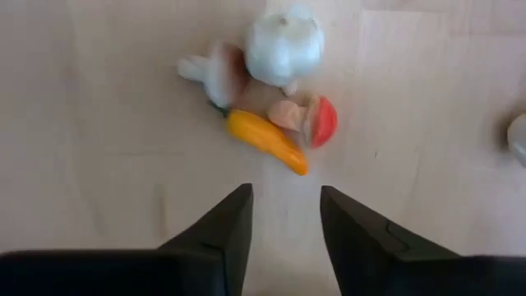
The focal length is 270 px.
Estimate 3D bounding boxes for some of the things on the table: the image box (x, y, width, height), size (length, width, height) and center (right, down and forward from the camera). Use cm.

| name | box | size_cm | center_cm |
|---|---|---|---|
| white garlic bulb | [245, 4, 80, 83] | [3.1, 2.7, 3.2] | [0.8, -4.3, 11.6] |
| red mushroom | [268, 95, 69, 53] | [3.1, 2.2, 2.1] | [2.0, -1.7, 13.1] |

